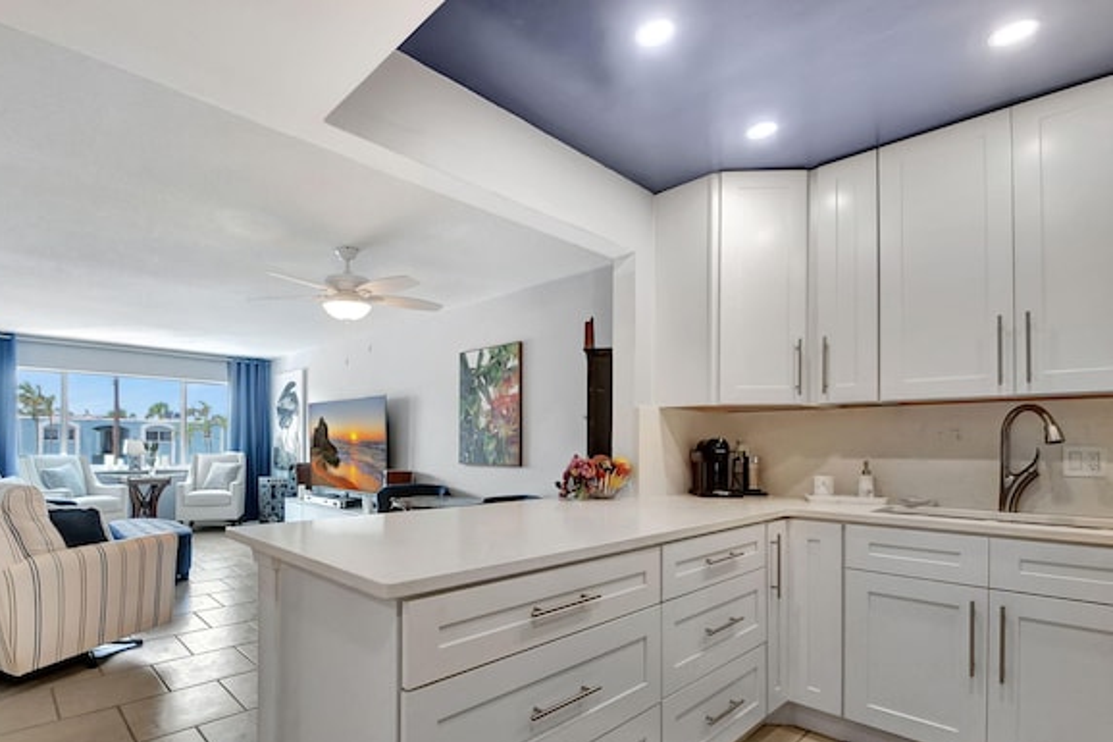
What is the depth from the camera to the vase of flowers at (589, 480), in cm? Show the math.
Edge pixels: (557, 481), (630, 481)
Real size across the view ≈ 32.5 cm
Size in pixels = 630 - 557 = 73 px
Focal length ≈ 590 px
Depth = focal length * real size / size in pixels = 590 * 32.5 / 73 = 262.7 cm
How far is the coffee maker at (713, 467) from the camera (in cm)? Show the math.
Edge pixels: (716, 437), (716, 496)
Real size across the view ≈ 28.3 cm
Size in pixels = 496 - 437 = 59 px
Depth = focal length * real size / size in pixels = 590 * 28.3 / 59 = 283.0 cm
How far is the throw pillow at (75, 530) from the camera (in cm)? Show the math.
Edge pixels: (48, 512), (109, 538)
Real size across the view ≈ 34.2 cm
Size in pixels = sqrt((109 - 48)^2 + (538 - 512)^2) = 66 px
Depth = focal length * real size / size in pixels = 590 * 34.2 / 66 = 305.7 cm
